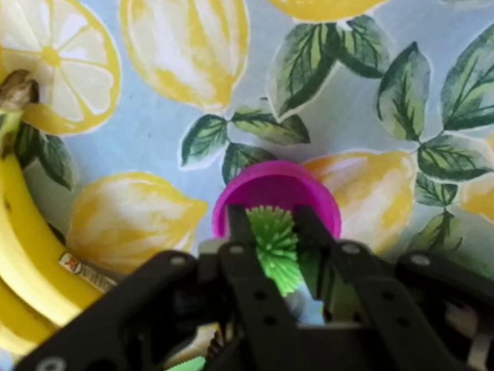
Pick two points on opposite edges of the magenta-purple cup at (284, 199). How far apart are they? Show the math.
Physical size: about 5.5 cm
Edges: (218, 198), (334, 200)
Size in pixels = sqrt((334 - 218)^2 + (200 - 198)^2) = 116 px
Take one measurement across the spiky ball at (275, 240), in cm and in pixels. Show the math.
Physical size: about 3.6 cm
Edges: (267, 205), (289, 293)
Size in pixels = sqrt((289 - 267)^2 + (293 - 205)^2) = 91 px
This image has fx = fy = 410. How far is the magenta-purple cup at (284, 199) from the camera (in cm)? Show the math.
Distance = focal length * physical size / size in pixels = 410 * 5.5 / 116 = 19.4 cm
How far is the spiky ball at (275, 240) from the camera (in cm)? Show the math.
Distance = focal length * physical size / size in pixels = 410 * 3.6 / 91 = 16.2 cm
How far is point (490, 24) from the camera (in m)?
0.18
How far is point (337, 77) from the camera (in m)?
0.20
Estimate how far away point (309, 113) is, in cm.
20.8
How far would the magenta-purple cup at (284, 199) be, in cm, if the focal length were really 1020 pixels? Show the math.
Distance = focal length * physical size / size in pixels = 1020 * 5.5 / 116 = 48.4 cm
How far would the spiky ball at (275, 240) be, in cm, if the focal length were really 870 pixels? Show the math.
Distance = focal length * physical size / size in pixels = 870 * 3.6 / 91 = 34.4 cm
